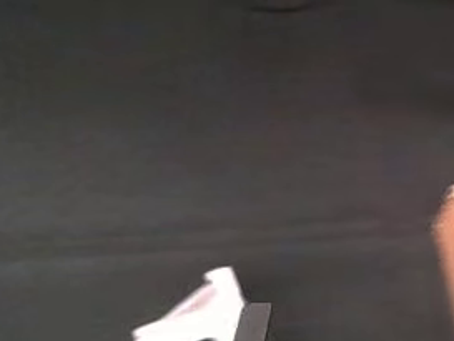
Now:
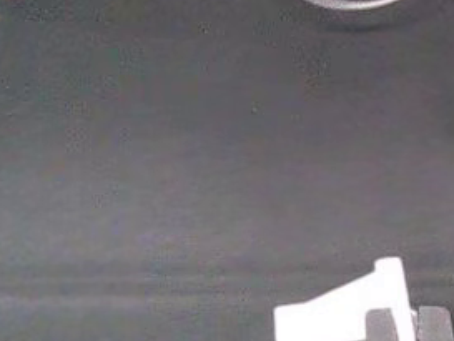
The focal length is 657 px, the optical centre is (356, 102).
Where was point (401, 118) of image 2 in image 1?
[320, 90]
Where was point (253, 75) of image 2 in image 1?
[182, 55]
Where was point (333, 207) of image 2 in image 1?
[259, 170]
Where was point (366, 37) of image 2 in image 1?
[287, 18]
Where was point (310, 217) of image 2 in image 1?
[238, 180]
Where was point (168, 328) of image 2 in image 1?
[111, 284]
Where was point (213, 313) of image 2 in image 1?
[152, 268]
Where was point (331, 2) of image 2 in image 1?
out of view
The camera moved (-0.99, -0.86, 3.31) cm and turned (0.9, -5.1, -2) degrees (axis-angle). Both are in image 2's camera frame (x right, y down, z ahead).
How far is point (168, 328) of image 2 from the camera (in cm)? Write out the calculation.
In image 1: (111, 284)
Lens distortion: small
With the camera's turn undone = (111, 284) rotated by (-0.9, 5.1, 2) degrees = (169, 282)
Disparity in y = 282 - 328 = -46 px
Pixels from centre = 282 - 102 = 180 px
Depth = (focal length × move down - pixels from centre × move ahead) / disparity = (657 × (-0.86) - 180 × 3.31) / (-46) = (-565.02 - 595.8) / (-46) = -1160.82 / (-46) = 25.2 cm
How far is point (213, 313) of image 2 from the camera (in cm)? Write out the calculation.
In image 1: (152, 268)
Lens distortion: small
With the camera's turn undone = (152, 268) rotated by (-0.9, 5.1, 2) degrees = (208, 269)
Disparity in y = 269 - 313 = -44 px
Pixels from centre = 269 - 102 = 167 px
Depth = (focal length × move down - pixels from centre × move ahead) / disparity = (657 × (-0.86) - 167 × 3.31) / (-44) = (-565.02 - 552.77) / (-44) = -1117.79 / (-44) = 25.4 cm
